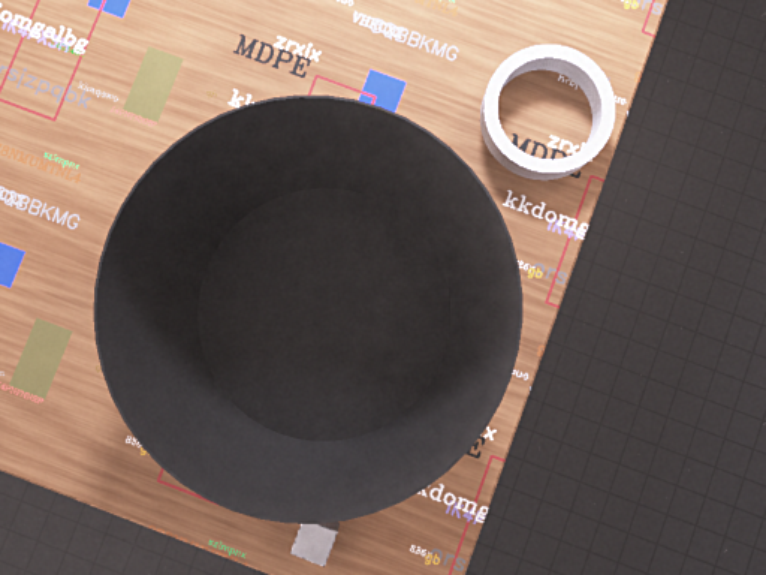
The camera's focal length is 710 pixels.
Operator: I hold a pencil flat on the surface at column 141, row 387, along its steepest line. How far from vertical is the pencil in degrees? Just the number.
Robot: 10
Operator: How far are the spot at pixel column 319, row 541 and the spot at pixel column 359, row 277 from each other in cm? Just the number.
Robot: 18.7
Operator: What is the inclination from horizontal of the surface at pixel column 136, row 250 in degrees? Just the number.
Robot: 79
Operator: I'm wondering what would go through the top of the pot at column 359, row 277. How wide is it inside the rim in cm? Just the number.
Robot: 24.5
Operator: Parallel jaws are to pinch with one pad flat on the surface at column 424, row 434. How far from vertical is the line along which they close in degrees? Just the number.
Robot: 72
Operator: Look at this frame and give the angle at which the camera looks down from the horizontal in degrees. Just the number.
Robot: 85
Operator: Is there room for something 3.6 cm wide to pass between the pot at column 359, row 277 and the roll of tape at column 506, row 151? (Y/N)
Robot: Y
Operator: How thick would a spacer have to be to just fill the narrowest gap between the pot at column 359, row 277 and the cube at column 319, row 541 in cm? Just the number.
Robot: 3.5
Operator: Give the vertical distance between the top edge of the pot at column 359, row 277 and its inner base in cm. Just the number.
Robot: 11.2
